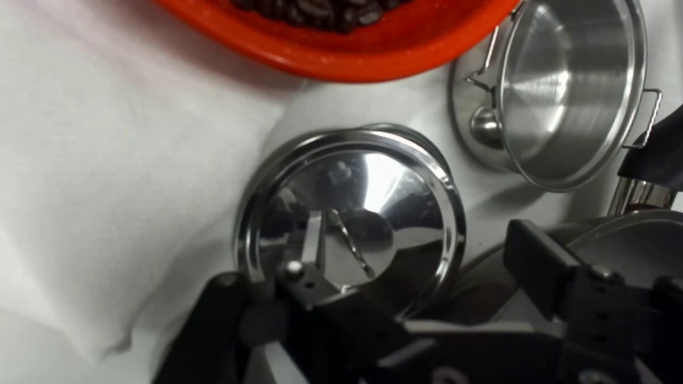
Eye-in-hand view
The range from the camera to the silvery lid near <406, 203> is 17.0 centimetres.
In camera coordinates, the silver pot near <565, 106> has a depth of 22.0 centimetres.
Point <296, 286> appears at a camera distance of 11.2 centimetres.
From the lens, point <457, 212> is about 18.0 centimetres away.
